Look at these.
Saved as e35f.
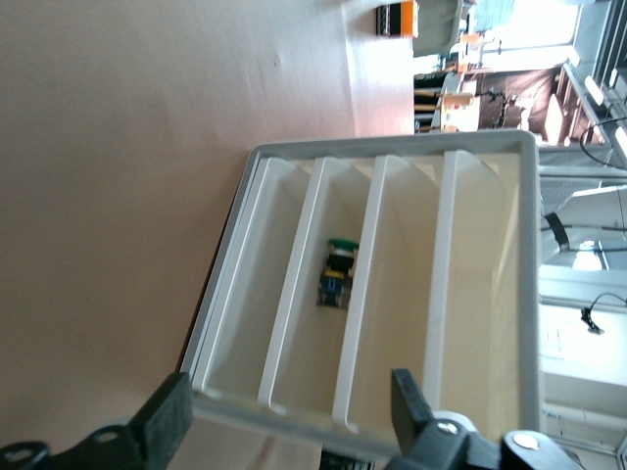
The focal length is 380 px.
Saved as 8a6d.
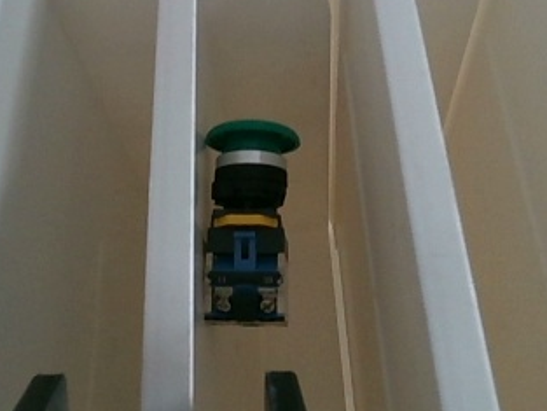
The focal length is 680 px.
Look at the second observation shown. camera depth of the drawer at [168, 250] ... 0.173 m.
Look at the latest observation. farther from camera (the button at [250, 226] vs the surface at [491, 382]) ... The button at [250, 226].
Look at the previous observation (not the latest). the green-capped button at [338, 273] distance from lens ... 0.419 m.
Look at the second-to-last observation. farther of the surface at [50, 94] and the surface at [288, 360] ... The surface at [288, 360].
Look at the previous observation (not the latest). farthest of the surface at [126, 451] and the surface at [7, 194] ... The surface at [7, 194].
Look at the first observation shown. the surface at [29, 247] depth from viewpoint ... 0.221 m.
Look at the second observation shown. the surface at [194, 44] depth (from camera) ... 0.203 m.
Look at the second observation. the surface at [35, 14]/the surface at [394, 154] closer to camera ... The surface at [394, 154].
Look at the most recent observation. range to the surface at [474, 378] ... 0.154 m.
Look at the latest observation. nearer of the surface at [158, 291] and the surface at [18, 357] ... The surface at [158, 291].
